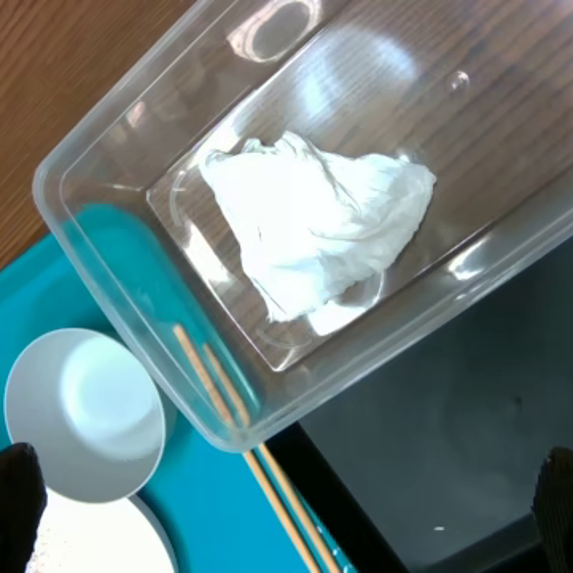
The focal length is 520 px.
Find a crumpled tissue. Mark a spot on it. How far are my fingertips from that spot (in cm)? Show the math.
Where the fingertips would meet: pixel (285, 474), depth: about 9.5 cm
Crumpled tissue: pixel (315, 223), depth: about 30.8 cm
Ahead = object depth - fingertip depth = 30.8 - 9.5 = 21.3 cm
Right of the fingertips: about 1.8 cm
Down from the fingertips: about -7.1 cm
Distance = sqrt(ahead^2 + right^2 + down^2) = sqrt(21.3^2 + 1.8^2 + (-7.1)^2) = 22.5 cm
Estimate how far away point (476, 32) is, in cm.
30.4
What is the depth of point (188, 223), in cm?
36.0
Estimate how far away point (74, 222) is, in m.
0.28
